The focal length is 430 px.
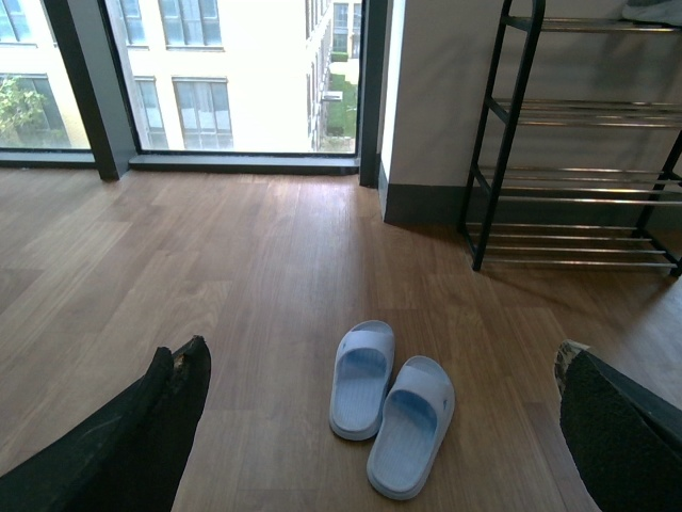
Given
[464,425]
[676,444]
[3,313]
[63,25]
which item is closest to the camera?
[676,444]

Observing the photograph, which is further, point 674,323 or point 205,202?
point 205,202

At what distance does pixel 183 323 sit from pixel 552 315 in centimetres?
72.6

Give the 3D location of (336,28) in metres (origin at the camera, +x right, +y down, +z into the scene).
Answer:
(-0.015, -0.781, 1.416)

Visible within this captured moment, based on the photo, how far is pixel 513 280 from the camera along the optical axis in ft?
3.084

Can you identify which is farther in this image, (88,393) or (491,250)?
(491,250)

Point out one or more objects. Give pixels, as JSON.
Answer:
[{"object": "large window", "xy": [212, 76]}]

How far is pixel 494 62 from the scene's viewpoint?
2.988 ft

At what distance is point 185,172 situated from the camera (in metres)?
1.561

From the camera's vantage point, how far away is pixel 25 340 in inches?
30.80

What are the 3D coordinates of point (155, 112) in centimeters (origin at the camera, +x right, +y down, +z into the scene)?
(-69.8, -55.7, 158.5)

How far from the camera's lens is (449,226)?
3.808 ft

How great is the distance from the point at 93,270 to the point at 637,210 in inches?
54.76

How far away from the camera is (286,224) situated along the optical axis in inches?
46.58

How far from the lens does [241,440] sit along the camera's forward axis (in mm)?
621

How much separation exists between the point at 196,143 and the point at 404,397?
136.2cm

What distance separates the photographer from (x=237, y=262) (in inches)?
39.65

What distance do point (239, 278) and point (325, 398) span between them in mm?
380
